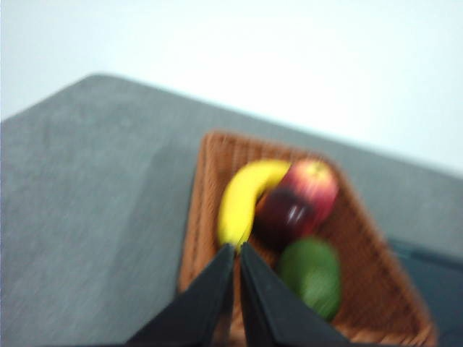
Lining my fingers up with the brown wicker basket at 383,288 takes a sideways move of 13.0 cm to the right.
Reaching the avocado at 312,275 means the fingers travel 6.0 cm to the right, 9.8 cm down and 11.5 cm forward.
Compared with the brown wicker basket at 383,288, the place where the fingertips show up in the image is higher.
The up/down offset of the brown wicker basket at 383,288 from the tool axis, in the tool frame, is 12.9 cm down.
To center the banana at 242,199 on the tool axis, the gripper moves 0.5 cm to the right and 7.8 cm down.
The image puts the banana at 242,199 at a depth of 35.0 cm.
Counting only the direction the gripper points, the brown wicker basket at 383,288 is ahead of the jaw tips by 13.5 cm.
